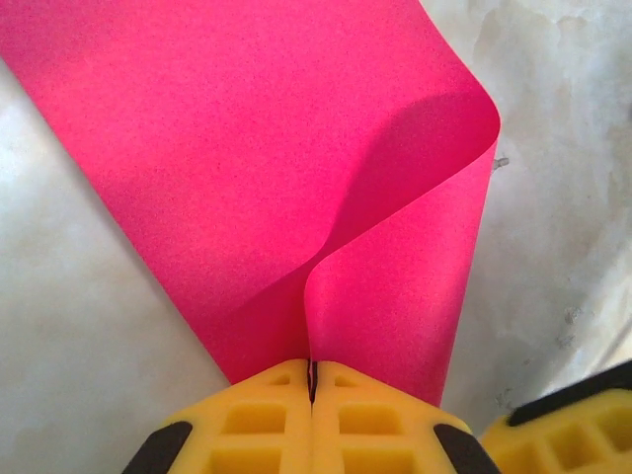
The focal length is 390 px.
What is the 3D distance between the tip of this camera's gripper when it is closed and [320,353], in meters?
0.007

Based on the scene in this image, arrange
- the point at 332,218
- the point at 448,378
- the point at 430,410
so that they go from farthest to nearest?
1. the point at 448,378
2. the point at 332,218
3. the point at 430,410

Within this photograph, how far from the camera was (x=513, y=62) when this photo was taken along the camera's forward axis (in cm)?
12.9

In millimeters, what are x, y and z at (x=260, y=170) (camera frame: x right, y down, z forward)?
(-11, -16, 88)

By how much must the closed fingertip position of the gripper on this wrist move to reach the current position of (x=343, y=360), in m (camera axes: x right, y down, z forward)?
(0.008, -0.004, 0.004)

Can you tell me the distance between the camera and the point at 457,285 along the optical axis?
0.115 meters

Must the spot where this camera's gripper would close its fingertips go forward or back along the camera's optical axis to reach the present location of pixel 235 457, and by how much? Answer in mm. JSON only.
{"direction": "back", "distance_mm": 34}

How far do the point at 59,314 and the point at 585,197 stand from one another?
0.176 meters

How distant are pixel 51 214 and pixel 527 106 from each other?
144 millimetres

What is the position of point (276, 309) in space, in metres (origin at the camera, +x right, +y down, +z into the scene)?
(-0.008, 0.016, 0.090)

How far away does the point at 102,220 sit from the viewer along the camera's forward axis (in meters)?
0.075

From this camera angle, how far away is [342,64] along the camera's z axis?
9.7cm

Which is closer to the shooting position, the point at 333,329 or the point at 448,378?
the point at 333,329

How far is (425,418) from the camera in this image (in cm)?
6.6

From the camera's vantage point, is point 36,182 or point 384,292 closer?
point 36,182

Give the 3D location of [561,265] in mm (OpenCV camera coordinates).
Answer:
(94, 9, 144)

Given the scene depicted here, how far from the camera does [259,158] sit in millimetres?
88

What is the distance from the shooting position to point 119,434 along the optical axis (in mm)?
78

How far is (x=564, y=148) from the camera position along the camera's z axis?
143 mm

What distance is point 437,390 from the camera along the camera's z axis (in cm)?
11.3

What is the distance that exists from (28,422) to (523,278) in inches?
5.62

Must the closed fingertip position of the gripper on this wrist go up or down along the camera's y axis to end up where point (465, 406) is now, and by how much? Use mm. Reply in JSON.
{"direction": "down", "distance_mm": 19}

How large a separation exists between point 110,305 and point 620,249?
0.631ft

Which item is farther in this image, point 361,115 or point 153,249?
point 361,115

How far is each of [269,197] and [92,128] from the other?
0.038 meters

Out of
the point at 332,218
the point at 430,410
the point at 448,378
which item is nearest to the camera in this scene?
the point at 430,410
